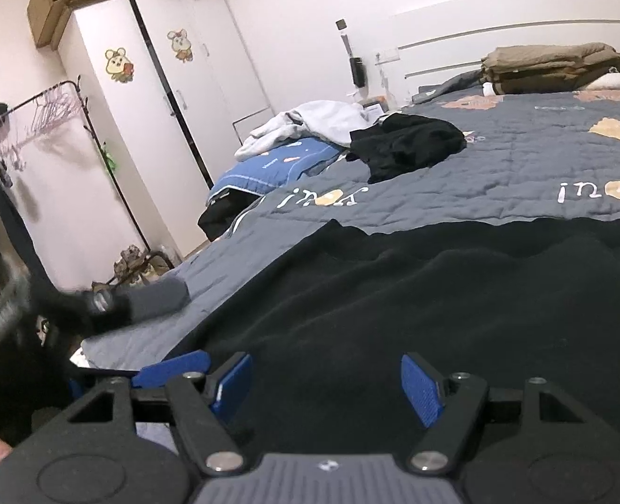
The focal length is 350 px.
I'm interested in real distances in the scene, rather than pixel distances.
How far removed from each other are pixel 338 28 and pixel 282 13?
443 millimetres

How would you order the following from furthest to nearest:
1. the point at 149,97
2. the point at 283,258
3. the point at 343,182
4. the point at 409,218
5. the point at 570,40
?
the point at 149,97 → the point at 570,40 → the point at 343,182 → the point at 409,218 → the point at 283,258

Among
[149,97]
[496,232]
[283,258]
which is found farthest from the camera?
[149,97]

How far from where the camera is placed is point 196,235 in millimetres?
2058

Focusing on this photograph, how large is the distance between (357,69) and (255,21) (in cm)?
88.0

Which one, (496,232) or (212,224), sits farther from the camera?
(212,224)

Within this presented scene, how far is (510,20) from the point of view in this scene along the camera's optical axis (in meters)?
1.169

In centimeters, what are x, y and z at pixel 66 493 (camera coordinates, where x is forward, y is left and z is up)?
(3.6, 4.1, -3.8)

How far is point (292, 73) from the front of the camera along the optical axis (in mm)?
2187

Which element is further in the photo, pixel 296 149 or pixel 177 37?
pixel 177 37

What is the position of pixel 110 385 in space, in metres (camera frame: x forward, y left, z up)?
(0.078, 0.054, -0.035)

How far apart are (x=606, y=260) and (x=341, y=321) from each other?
0.261 metres

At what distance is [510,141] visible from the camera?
68.5 cm

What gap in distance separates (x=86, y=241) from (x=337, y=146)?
173.5cm

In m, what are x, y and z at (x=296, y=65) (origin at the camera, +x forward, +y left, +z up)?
(2.130, 0.103, 1.269)

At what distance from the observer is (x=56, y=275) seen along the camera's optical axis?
1.781 meters

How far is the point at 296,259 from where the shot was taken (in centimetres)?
43.6

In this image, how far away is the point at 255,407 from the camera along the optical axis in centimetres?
27.1

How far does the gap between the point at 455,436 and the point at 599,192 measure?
521 mm

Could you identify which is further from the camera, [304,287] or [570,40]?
[570,40]

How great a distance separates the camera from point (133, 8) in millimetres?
1556

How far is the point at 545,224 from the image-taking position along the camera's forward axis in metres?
0.328

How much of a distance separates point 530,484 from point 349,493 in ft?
0.101
